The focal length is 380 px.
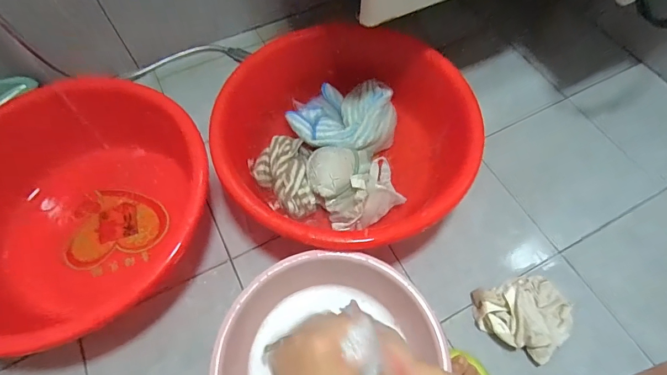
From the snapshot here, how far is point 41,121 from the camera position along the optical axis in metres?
0.74

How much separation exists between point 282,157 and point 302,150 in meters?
0.07

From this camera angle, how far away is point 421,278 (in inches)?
29.72

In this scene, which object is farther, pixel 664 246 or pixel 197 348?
pixel 664 246

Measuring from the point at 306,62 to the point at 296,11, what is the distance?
231mm

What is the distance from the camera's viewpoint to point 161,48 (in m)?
0.97

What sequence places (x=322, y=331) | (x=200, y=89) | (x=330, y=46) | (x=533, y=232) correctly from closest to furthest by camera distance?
(x=322, y=331) < (x=533, y=232) < (x=330, y=46) < (x=200, y=89)

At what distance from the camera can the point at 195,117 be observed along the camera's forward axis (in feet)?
3.40

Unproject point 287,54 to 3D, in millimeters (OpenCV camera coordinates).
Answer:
(-100, -294, 844)

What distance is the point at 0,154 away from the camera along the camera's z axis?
0.70 meters

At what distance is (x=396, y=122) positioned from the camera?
0.86 m

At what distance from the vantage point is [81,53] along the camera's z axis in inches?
34.18

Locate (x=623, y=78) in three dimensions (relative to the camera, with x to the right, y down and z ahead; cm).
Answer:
(79.5, -30.1, 105.2)

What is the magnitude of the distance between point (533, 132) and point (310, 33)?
0.59 metres

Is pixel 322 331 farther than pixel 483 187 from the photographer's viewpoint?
No

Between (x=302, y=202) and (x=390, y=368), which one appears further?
(x=302, y=202)

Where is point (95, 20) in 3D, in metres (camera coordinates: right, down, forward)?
(-0.532, -0.373, 0.855)

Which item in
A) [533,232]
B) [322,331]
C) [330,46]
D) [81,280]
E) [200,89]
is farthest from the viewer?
[200,89]

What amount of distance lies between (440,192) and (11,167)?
0.80 m

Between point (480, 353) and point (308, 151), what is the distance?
20.57 inches

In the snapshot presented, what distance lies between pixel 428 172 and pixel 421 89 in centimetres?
19.7

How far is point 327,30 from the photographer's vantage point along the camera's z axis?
0.90 m

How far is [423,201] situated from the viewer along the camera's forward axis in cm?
75.0
